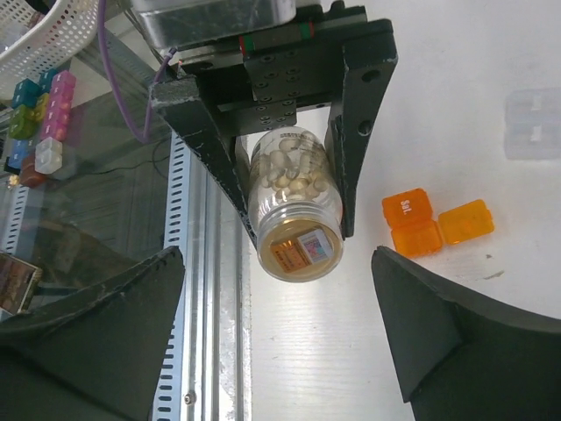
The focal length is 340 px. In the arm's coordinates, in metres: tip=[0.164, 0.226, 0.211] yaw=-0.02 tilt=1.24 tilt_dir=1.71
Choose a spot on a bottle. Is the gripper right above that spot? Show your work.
Bottle: at (294, 197)
Where the gripper would land: (282, 254)
Error right in the picture ≈ 0.004 m
Error up in the picture ≈ 0.029 m
Picture right, in the arm's axes = (cos(yaw), sin(yaw)) = (cos(-0.02), sin(-0.02)) = (1.000, -0.020)
Picture up, in the arm's axes = (-sin(yaw), cos(yaw)) = (0.020, 1.000)
Move = error right * picture right + error up * picture up = 0.004 * (1.000, -0.020) + 0.029 * (0.020, 1.000) = (0.005, 0.029) m
Target = tip + move = (0.164, 0.226) + (0.005, 0.029) = (0.169, 0.255) m
Distance to move = sqrt(0.005^2 + 0.029^2) = 0.029 m
Lined up (within 0.02 m)? 0.029 >= 0.02, so no
